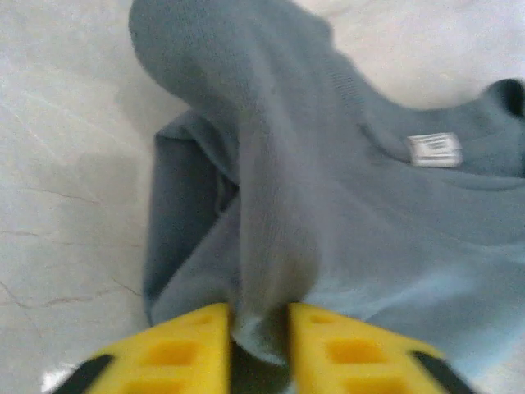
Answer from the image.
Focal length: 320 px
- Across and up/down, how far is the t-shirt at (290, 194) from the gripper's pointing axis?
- It's 0.9 centimetres right and 3.2 centimetres up in the gripper's frame.
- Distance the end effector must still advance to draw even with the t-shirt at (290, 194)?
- 1.7 centimetres from the fingertips.
